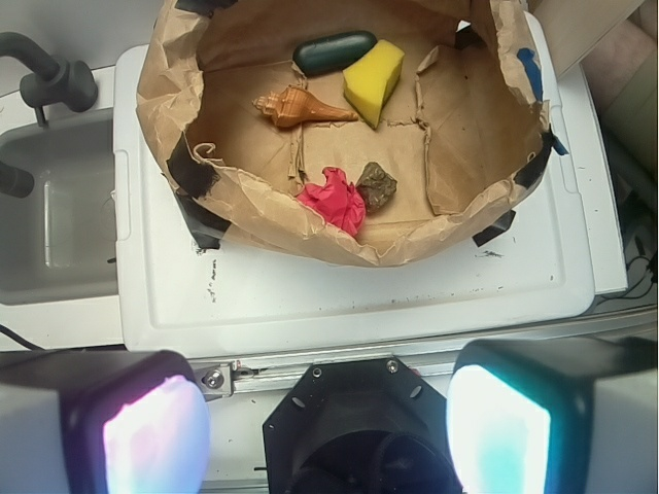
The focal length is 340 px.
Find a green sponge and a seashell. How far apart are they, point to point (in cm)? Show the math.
Green sponge: at (374, 81), depth ≈ 26.5 cm
Seashell: at (302, 107), depth ≈ 27.3 cm
Offset across the image ≈ 6.0 cm
Depth offset = 27.3 - 26.5 = 0.8 cm
Straight-line distance = sqrt(offset across the image^2 + depth offset^2) = sqrt(6.0^2 + 0.8^2) = 6.1 cm
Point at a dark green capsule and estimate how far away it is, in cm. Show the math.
Position in the image: (336, 51)
Opposite edges: (294, 63), (376, 42)
Size in the image = sqrt((376 - 294)^2 + (63 - 42)^2) = 85 px
True size ≈ 7.2 cm
Distance = focal length * true size / size in the image = 340 * 7.2 / 85 = 28.8 cm
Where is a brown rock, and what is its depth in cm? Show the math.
Position in the image: (378, 185)
Opposite edges: (360, 176), (387, 202)
Size in the image = sqrt((387 - 360)^2 + (202 - 176)^2) = 37 px
True size ≈ 3.0 cm
Distance = focal length * true size / size in the image = 340 * 3.0 / 37 = 27.6 cm
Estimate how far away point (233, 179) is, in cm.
16.7
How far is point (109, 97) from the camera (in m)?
0.326
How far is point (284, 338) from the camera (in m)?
0.284
